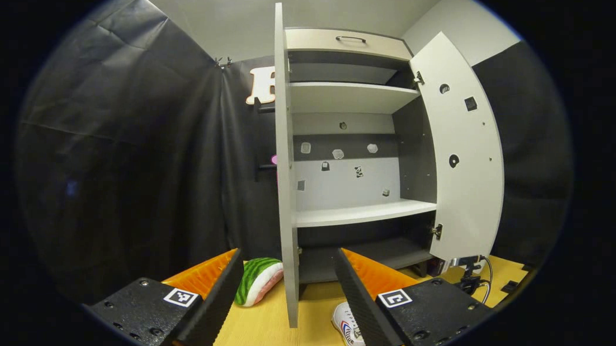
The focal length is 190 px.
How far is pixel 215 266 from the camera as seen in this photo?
108mm

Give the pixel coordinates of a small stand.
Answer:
(470, 275)

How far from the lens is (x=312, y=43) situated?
46.3cm

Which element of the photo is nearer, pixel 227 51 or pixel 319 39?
pixel 319 39

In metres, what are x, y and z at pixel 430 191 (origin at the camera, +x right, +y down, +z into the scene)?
(0.401, 0.069, 0.513)

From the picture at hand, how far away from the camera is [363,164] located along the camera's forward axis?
74.0 centimetres

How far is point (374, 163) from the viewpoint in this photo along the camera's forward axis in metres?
0.742

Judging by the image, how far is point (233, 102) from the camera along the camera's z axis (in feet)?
3.132

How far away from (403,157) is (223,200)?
899mm

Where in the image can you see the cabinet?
[356,213]

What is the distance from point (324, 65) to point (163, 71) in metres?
0.636

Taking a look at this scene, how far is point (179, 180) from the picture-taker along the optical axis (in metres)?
0.655

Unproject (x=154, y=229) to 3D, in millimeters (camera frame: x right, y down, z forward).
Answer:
(-546, 241, 481)

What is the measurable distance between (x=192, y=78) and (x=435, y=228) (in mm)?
1209

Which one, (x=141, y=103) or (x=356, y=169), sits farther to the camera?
(x=356, y=169)

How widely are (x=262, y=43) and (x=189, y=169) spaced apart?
108.0 centimetres

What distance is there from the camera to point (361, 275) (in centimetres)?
10.9

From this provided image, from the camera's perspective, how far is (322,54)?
49.4 centimetres

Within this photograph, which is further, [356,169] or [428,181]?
[356,169]
